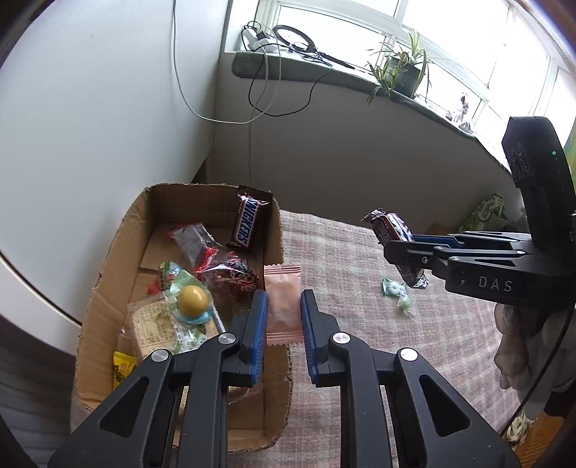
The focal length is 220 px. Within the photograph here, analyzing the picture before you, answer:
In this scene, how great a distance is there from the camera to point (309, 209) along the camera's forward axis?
2.604 ft

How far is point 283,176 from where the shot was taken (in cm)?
69.9

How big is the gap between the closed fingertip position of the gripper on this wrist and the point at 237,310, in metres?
0.093

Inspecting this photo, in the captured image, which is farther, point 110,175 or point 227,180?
point 227,180

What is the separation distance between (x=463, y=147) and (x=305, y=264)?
2.478 feet

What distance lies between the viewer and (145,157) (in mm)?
281

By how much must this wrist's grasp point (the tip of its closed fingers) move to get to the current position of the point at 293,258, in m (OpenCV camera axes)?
(0.012, -0.010, 0.154)

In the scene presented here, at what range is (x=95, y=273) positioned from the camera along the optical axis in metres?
0.197

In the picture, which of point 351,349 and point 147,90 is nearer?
point 351,349

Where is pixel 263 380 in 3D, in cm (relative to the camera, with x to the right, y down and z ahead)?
(-1.9, 13.2, 17.7)

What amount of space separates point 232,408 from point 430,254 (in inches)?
8.05

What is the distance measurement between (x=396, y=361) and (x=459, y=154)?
0.850m

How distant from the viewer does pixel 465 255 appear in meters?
0.097

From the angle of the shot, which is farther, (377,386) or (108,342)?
(108,342)

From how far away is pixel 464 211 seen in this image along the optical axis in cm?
75.2

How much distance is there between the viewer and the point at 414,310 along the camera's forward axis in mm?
265

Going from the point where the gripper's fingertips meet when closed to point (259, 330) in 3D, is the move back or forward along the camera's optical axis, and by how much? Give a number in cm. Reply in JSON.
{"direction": "back", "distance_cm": 4.6}

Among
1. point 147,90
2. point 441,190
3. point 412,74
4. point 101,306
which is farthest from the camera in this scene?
point 441,190

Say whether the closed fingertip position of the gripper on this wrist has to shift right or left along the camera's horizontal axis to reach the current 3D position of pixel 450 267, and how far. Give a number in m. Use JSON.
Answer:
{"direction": "right", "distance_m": 0.090}

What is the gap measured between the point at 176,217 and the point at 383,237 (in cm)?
24.7

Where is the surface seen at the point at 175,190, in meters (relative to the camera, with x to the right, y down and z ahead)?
(-0.132, -0.060, 0.244)

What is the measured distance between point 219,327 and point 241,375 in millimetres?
122

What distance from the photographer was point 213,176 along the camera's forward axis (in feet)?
2.384

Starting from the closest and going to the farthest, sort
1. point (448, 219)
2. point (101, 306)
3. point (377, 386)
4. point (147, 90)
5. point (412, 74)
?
point (377, 386) < point (101, 306) < point (147, 90) < point (412, 74) < point (448, 219)

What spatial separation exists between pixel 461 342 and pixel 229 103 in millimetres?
759

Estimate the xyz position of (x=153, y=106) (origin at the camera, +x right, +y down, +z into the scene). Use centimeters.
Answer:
(-20.0, -20.3, 24.9)

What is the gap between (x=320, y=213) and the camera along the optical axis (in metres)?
0.809
